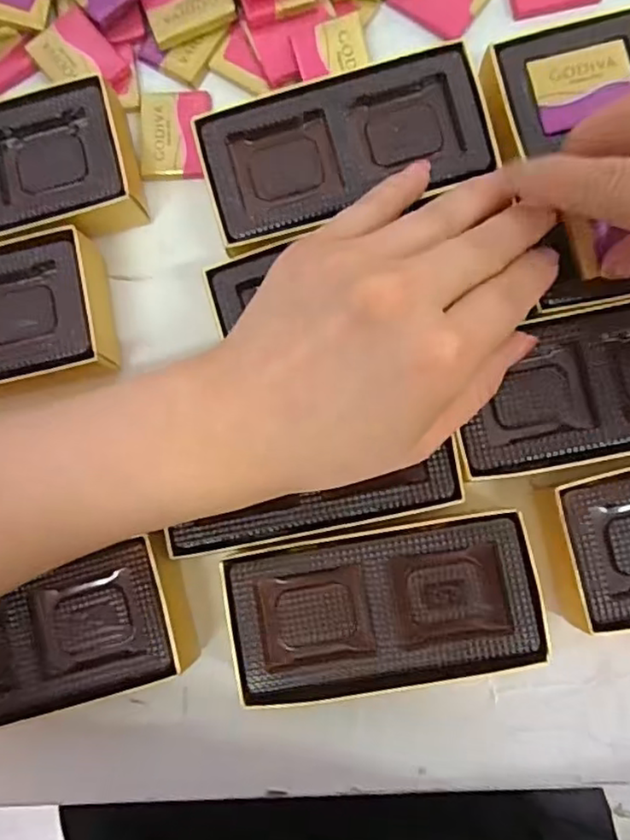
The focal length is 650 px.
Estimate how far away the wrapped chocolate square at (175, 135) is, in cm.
29.3
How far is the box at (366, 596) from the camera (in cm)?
25.1
